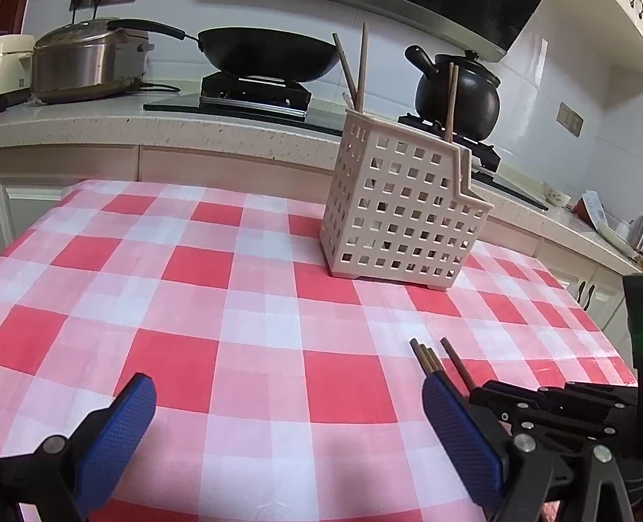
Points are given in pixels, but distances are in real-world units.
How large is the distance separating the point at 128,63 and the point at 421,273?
29.99 inches

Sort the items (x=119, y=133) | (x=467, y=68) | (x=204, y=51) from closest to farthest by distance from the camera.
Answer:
(x=119, y=133) → (x=204, y=51) → (x=467, y=68)

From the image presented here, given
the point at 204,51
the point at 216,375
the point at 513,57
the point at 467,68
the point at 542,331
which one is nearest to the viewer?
the point at 216,375

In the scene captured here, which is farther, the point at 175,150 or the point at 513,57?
the point at 513,57

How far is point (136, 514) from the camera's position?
9.2 centimetres

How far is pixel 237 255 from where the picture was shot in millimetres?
293

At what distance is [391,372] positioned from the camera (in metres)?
0.214

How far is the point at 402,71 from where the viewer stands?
34.64 inches

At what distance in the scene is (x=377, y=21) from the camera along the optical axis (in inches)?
30.93

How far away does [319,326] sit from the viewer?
23.9cm

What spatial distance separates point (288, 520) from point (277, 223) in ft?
1.017

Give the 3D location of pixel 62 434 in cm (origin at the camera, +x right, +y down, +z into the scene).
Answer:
(-13.0, 8.6, 10.8)

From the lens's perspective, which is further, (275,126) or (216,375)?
(275,126)

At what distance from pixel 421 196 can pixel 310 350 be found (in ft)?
0.533

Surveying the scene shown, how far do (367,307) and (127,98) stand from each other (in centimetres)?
67.0

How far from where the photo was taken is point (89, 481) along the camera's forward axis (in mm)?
51

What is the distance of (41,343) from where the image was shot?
5.76 inches

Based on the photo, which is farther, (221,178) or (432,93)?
(432,93)

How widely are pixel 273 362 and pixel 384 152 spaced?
176mm

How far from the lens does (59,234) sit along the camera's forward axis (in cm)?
24.9

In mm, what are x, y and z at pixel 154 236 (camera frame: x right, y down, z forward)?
(-161, -26, 287)

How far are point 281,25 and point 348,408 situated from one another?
0.982m

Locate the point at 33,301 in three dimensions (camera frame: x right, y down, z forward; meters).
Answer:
(-0.213, 0.026, 0.170)
